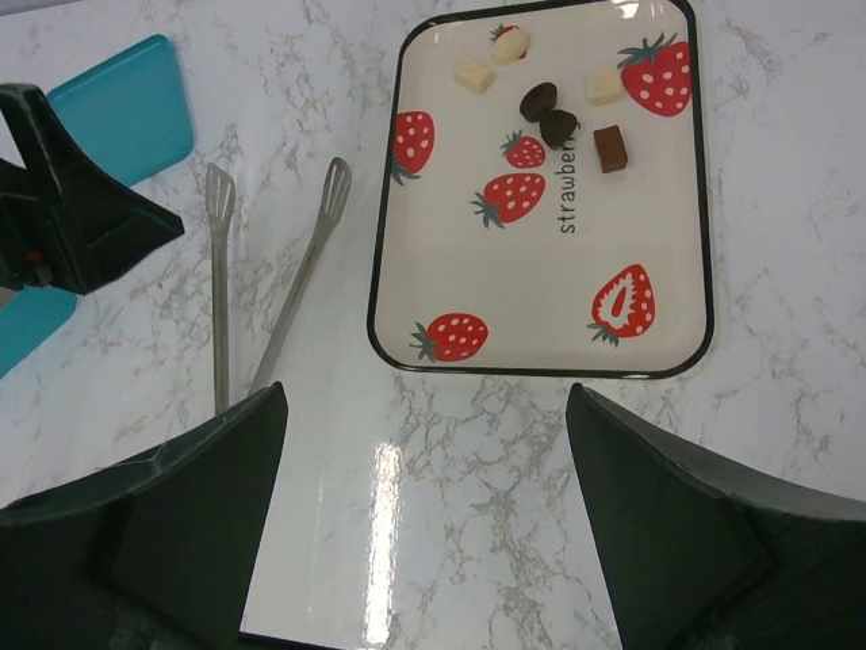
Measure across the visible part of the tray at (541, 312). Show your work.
True span ≈ 26.9 cm
Opposite edges: (382, 189), (707, 189)
Span in the image = 707 − 382 = 325 px
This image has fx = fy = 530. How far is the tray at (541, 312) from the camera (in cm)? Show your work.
Distance from the camera = focal length × true span ÷ span in the image = 530 × 26.9 ÷ 325 = 43.9 cm
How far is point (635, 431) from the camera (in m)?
0.10
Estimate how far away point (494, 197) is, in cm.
46.3
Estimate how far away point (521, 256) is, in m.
0.44
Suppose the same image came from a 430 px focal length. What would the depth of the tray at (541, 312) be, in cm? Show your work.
Distance from the camera = focal length × true span ÷ span in the image = 430 × 26.9 ÷ 325 = 35.6 cm
